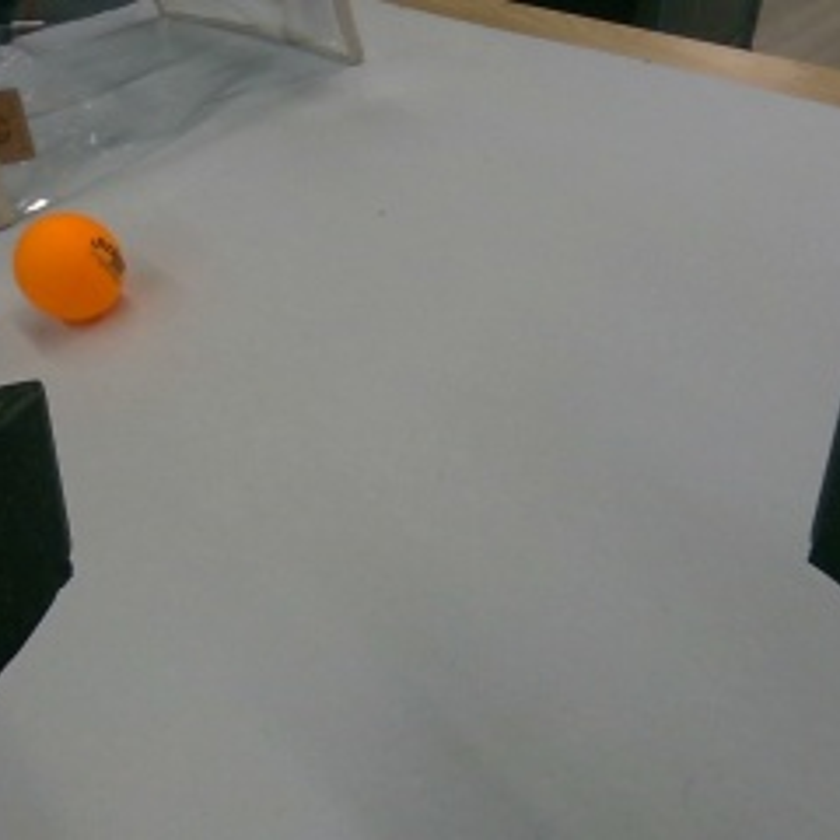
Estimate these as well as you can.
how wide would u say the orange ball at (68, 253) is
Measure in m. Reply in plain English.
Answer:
The orange ball at (68, 253) has a width of 0.038 meters.
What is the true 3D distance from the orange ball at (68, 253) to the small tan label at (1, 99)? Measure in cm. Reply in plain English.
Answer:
In the real scene, the orange ball at (68, 253) and the small tan label at (1, 99) are separated by 11.7 centimeters, point to point.
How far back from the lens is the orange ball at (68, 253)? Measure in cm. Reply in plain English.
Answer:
Seen from the camera, the orange ball at (68, 253) lies at a depth of 27.5 centimeters.
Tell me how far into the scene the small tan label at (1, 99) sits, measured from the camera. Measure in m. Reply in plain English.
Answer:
The depth of the small tan label at (1, 99) is 0.337 meters.
